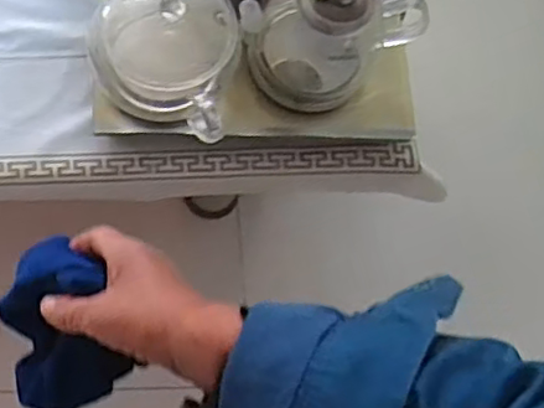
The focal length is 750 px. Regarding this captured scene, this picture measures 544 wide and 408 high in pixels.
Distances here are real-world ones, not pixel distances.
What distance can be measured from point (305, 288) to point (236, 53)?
61.4cm

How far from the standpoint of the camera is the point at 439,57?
1.793m

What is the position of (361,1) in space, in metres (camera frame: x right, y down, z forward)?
(0.083, -0.199, 0.755)

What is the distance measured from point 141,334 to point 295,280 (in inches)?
35.29

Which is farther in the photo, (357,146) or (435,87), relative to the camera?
(435,87)

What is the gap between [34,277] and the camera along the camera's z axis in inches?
19.20

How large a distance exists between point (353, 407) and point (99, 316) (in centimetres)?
15.6

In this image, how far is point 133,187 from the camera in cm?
86.5

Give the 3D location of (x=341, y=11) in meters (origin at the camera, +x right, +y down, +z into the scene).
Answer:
(0.063, -0.189, 0.749)

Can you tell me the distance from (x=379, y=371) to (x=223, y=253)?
3.089ft

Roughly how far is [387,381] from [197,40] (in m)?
0.490

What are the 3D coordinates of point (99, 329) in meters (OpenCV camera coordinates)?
(-0.104, 0.075, 0.441)

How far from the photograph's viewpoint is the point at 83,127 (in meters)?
0.853

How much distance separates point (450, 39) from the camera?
69.44 inches

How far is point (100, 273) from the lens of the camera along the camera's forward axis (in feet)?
1.551

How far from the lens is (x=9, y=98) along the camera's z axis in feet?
2.748

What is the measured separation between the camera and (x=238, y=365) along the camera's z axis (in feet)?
1.325

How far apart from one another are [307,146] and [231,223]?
1.480ft

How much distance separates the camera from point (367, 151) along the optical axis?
0.916m
